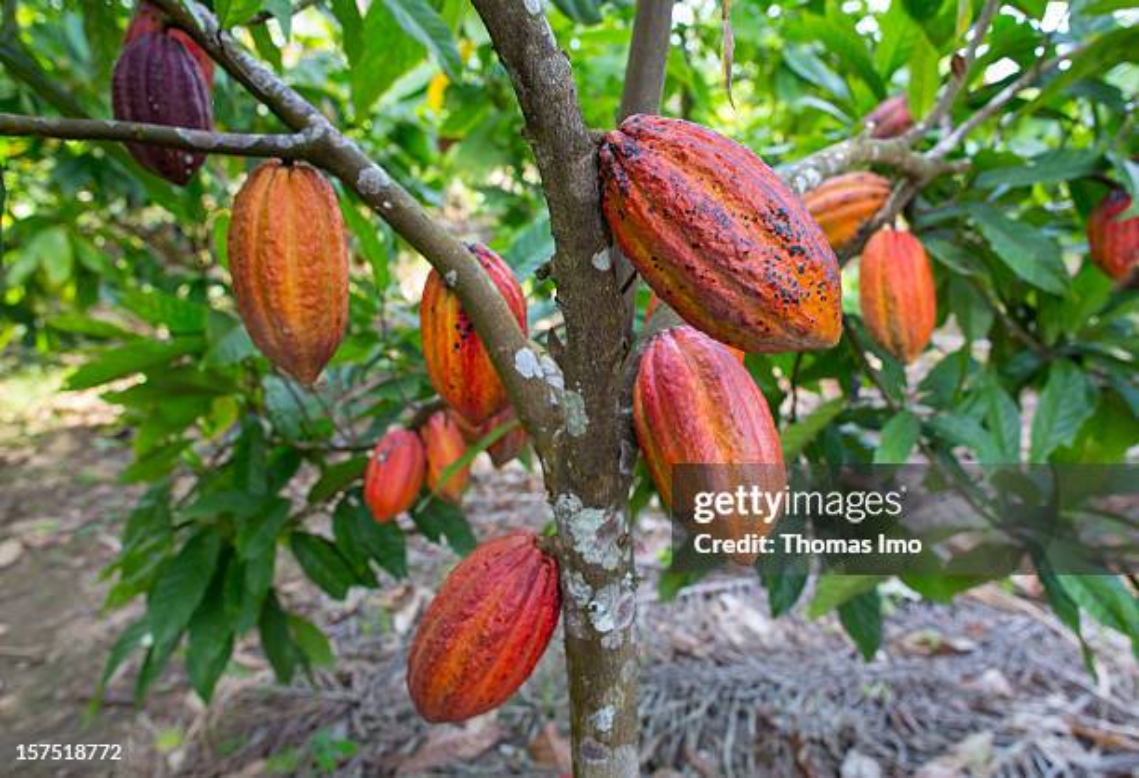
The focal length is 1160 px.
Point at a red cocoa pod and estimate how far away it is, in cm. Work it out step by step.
Pixel: (719, 237)
Edge pixels: (609, 133), (832, 345)
Span in pixels = √((832 - 609)² + (345 - 133)²) = 308 px
Physical span ≈ 21.0 cm
Distance from the camera = focal length · physical span / span in pixels = 1160 · 21.0 / 308 = 79.1 cm
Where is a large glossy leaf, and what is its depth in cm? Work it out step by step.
Pixel: (1022, 250)
Edge pixels: (972, 207), (1067, 287)
Span in pixels = √((1067 - 972)² + (287 - 207)²) = 124 px
Physical span ≈ 13.7 cm
Distance from the camera = focal length · physical span / span in pixels = 1160 · 13.7 / 124 = 128.2 cm
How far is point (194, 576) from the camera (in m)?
1.450
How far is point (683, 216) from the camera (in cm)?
78.0
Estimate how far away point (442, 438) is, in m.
1.344
